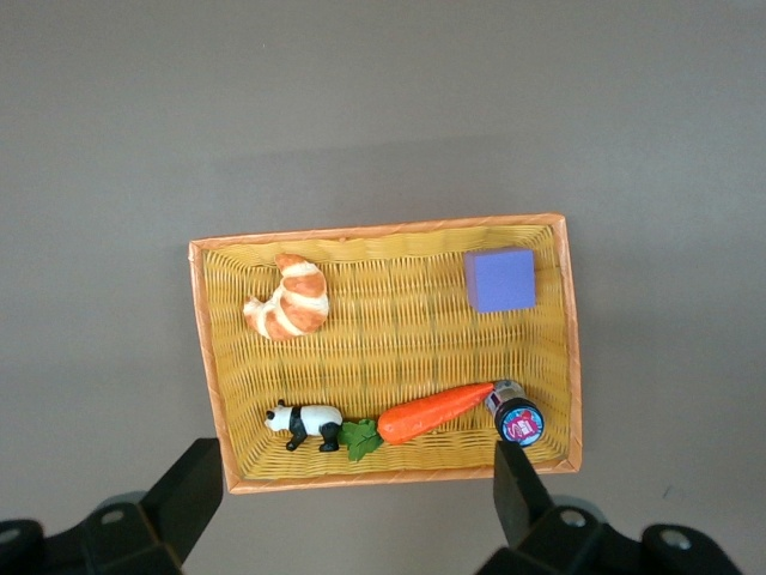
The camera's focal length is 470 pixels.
Operator: Is the small bottle further left than the gripper is? Answer in JSON.
Robot: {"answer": false}
Operator: Is the purple cube further left than the gripper is? Answer in JSON.
Robot: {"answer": false}
Operator: Is the toy panda further left than the gripper is? Answer in JSON.
Robot: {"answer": true}
Operator: Is the carrot further left than the gripper is? Answer in JSON.
Robot: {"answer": false}
Operator: Is the croissant further left than the gripper is? Answer in JSON.
Robot: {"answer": true}
